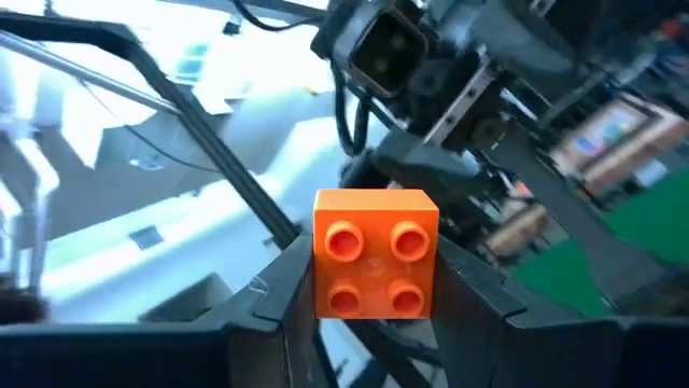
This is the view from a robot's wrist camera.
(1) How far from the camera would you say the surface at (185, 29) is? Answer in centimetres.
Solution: Roughly 202.9 centimetres from the viewpoint.
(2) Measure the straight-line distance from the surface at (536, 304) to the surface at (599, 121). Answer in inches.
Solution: Roughly 85.0 inches.
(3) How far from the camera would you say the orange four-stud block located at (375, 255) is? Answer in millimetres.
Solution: About 92 millimetres from the camera.
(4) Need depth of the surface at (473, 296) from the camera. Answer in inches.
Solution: I'd say 2.8 inches.
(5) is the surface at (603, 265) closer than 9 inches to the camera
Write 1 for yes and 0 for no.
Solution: 0
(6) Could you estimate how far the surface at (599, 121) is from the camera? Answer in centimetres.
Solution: 176.4 centimetres, roughly.
